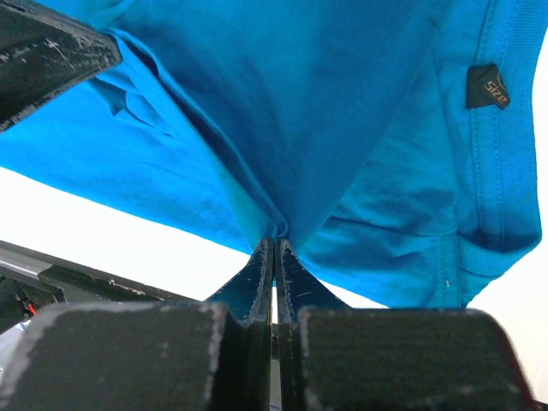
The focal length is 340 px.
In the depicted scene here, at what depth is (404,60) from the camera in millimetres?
142

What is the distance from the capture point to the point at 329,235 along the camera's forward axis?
19.1cm

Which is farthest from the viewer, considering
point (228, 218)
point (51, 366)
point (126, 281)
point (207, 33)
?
point (126, 281)

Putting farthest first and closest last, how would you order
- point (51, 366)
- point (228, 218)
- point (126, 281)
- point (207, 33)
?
point (126, 281) → point (228, 218) → point (207, 33) → point (51, 366)

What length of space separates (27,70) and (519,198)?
228mm

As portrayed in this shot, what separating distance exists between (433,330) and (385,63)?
13.8cm

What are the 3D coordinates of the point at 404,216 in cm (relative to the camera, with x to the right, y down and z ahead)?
(6.4, 0.5, 17.0)

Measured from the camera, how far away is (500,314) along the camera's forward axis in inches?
7.06

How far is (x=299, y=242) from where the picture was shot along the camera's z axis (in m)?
0.164

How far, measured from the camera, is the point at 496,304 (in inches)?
7.01

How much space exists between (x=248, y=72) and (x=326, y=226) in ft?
0.303

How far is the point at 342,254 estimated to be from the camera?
0.619ft

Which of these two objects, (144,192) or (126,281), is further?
(126,281)

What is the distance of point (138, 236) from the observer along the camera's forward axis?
0.298 meters

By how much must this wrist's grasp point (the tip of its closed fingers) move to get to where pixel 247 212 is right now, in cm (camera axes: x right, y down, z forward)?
(-1.4, -1.4, 1.5)

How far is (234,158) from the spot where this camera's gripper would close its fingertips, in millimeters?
48

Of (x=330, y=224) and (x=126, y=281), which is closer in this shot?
(x=330, y=224)

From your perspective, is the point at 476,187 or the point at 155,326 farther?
the point at 476,187

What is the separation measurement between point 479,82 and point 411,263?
88 millimetres

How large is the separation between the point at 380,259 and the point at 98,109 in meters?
0.222

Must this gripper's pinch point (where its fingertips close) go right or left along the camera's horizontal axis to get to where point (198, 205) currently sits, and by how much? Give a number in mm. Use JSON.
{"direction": "left", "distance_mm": 55}

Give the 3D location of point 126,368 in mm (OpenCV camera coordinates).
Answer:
(-14, 15, 31)

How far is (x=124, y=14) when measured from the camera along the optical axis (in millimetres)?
182

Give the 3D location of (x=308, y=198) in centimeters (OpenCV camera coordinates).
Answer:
(1.5, -0.4, 16.2)

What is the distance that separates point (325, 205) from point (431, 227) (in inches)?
2.01

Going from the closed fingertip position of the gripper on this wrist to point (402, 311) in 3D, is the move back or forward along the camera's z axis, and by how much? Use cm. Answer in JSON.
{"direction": "back", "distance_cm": 11.5}

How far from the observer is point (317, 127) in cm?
16.0
